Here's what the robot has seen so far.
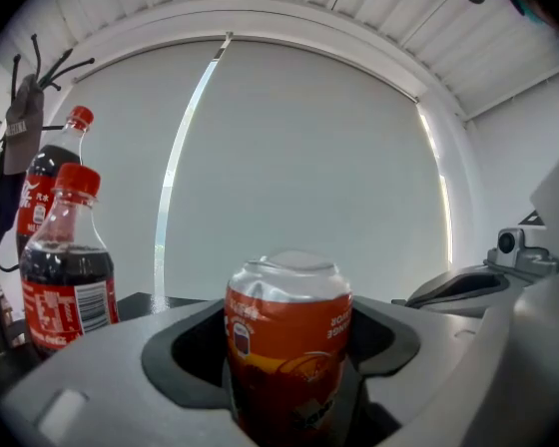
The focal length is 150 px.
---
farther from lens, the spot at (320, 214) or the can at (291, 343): the spot at (320, 214)
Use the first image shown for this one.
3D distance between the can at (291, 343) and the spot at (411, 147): 130.7cm
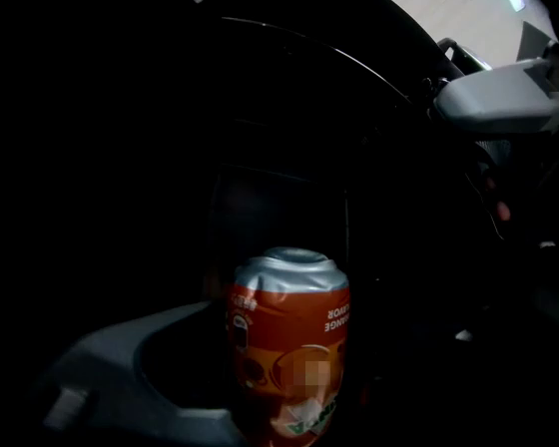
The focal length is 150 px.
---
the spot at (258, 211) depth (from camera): 26.9cm
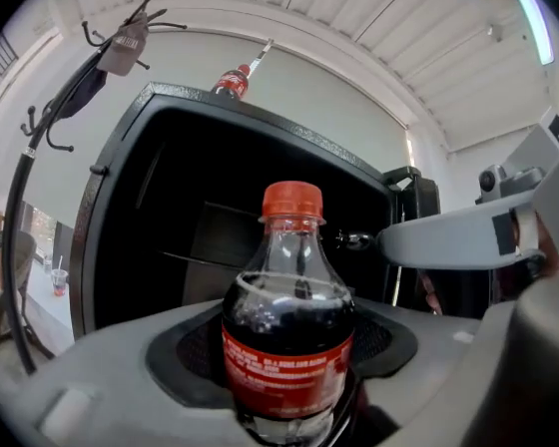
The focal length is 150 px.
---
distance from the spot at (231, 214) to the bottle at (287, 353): 38.4cm
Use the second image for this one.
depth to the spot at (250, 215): 26.4cm
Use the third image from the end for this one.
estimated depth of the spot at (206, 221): 51.2cm
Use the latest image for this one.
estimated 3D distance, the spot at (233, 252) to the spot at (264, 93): 98.4cm
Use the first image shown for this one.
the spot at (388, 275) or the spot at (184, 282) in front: the spot at (184, 282)
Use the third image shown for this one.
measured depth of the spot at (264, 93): 78.3cm
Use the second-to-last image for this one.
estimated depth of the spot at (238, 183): 26.9cm
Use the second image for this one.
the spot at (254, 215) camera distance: 26.6cm
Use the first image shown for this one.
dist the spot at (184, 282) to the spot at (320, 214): 58.0cm
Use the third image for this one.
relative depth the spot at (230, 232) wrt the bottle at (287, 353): 33.7cm
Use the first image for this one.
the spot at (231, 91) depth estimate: 58.8cm
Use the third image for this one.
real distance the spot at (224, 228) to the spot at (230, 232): 2.0cm
